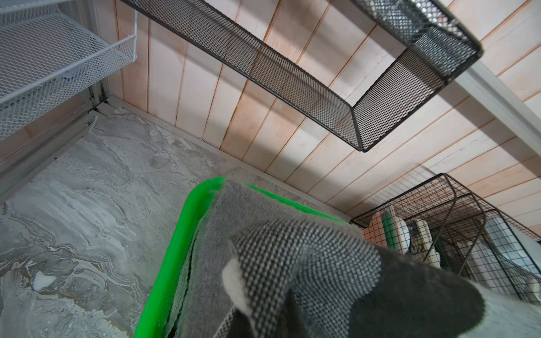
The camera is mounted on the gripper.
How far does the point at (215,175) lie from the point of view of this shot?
16.9 in

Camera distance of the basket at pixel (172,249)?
9.4 in

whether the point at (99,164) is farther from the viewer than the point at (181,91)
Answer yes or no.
no

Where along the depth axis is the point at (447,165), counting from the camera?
16.8 in

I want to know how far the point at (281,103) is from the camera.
15.2 in

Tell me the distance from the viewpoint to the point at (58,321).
8.9 in

